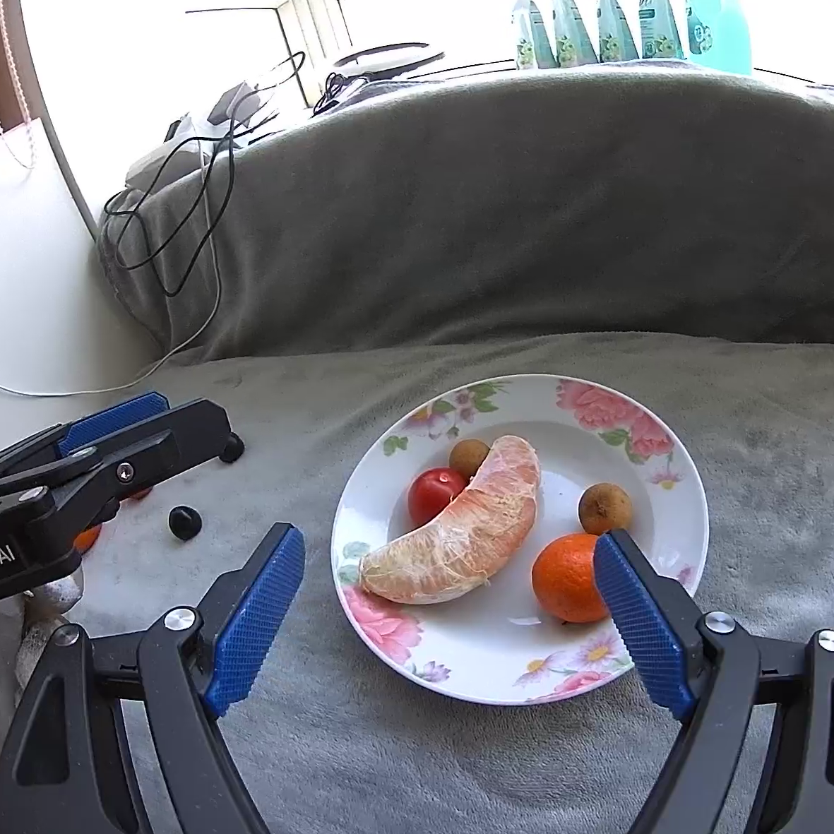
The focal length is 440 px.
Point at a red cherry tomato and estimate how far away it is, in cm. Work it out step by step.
Pixel: (429, 494)
Endpoints: (410, 513), (452, 470)
Apparent size = sqrt((452 - 410)^2 + (513 - 470)^2) = 60 px
Actual size ≈ 3.1 cm
Distance = focal length * actual size / apparent size = 440 * 3.1 / 60 = 22.7 cm
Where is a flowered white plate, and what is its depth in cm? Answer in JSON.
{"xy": [484, 647], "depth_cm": 16.7}
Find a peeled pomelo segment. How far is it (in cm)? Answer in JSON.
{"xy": [472, 539], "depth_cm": 18.8}
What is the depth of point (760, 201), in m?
0.217
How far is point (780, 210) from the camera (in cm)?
21.4
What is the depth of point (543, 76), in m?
0.215
